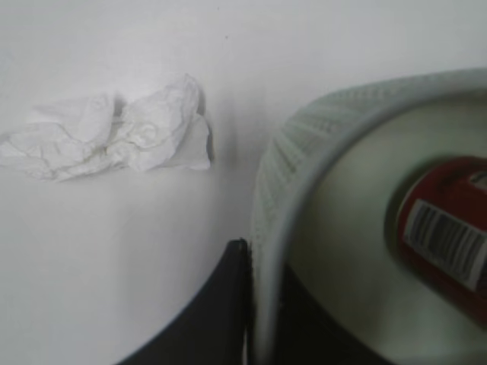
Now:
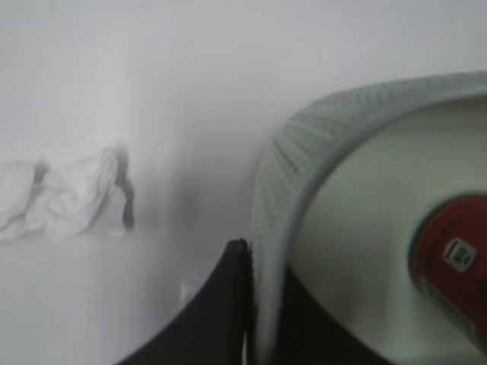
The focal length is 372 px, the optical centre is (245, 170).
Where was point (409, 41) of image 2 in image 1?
out of view
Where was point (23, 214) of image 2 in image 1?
[105, 147]
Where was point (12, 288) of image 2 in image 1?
[96, 227]
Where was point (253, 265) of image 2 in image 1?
on the gripper
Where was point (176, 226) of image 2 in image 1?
[256, 164]
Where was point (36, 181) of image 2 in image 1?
[115, 114]
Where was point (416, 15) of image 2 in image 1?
out of view
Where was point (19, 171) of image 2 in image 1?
[99, 102]
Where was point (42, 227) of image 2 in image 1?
[125, 160]
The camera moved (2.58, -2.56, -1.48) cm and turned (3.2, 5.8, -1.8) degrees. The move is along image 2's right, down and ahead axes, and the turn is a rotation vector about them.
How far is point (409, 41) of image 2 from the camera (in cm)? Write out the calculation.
Match in image 1: out of view, so can't triangulate
Estimated depth ≈ 23.9 cm
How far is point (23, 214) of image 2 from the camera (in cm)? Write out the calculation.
Match in image 1: (105, 147)
Lens distortion: small
With the camera's turn undone = (105, 147) rotated by (-3.2, -5.8, 1.8) degrees = (61, 162)
Disparity in y = 162 − 214 = -52 px
Pixels from centre = 162 − 170 = -8 px
Depth = (focal length × move down − pixels from centre × move ahead) ÷ disparity = (372 × (-2.56) − (-8) × (-1.48)) ÷ (-52) = (-952.32 − 11.84) ÷ (-52) = -964.16 ÷ (-52) = 18.5 cm
